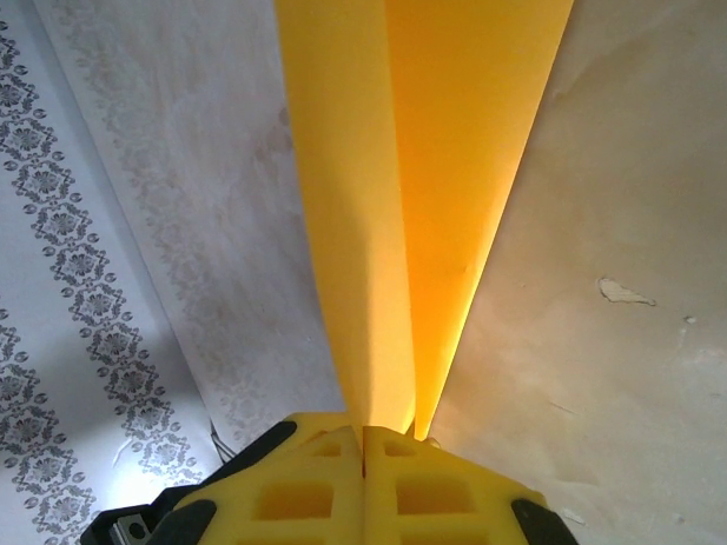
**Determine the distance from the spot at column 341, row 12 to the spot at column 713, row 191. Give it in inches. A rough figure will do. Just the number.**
4

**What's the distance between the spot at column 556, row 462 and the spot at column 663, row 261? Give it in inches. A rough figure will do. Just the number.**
3

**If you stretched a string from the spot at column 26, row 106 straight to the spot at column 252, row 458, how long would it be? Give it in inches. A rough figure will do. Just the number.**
27

